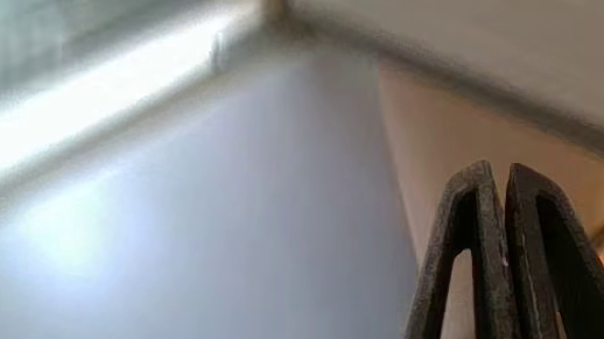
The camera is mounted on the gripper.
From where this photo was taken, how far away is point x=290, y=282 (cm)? 87.6 cm.
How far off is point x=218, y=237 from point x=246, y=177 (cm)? 6.8 cm.
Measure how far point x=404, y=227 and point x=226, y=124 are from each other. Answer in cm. 30.2 cm.
